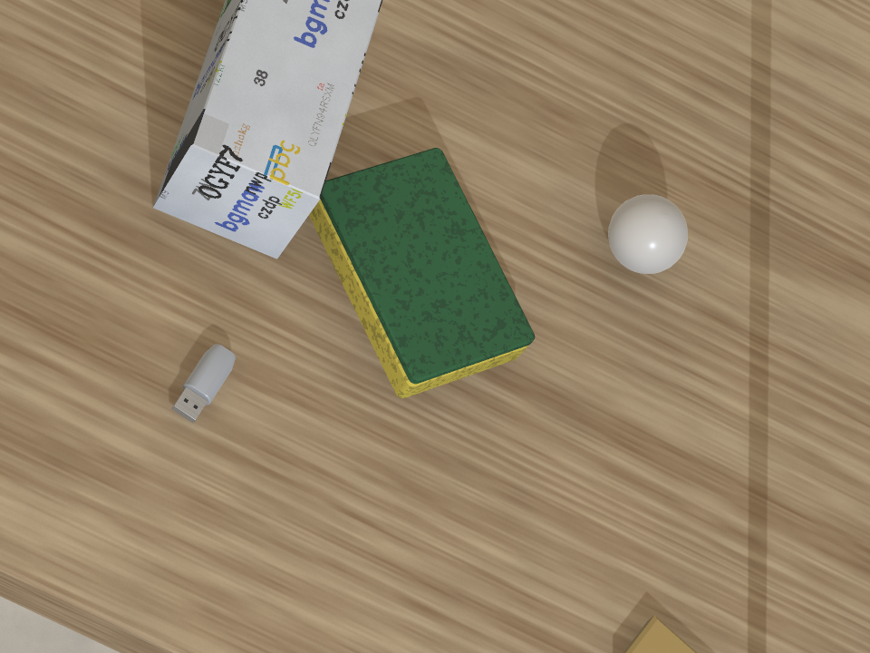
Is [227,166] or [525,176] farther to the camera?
[525,176]

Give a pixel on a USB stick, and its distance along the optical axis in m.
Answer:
(205,382), 1.360 m

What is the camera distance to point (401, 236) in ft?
4.64

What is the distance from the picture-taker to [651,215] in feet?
4.77

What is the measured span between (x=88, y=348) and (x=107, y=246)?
0.06m

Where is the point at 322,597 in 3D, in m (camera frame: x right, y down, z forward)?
(-0.052, 0.124, 1.348)

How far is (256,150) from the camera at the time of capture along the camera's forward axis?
1.35m

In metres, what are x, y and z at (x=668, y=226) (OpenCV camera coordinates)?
(0.115, -0.049, 1.454)

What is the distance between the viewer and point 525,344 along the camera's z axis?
4.641ft

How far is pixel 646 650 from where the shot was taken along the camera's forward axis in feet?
4.54

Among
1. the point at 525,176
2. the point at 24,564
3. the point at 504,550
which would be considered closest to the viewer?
the point at 24,564

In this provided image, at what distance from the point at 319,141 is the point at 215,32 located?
0.365 ft

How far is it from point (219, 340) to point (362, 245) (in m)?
0.08

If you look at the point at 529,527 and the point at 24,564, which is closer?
the point at 24,564

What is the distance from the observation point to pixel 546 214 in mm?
1479

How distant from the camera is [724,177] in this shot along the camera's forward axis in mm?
1528

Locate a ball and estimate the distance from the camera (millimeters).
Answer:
(648, 234), 1451 millimeters

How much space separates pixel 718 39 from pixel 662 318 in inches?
6.90

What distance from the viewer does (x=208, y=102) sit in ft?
4.45
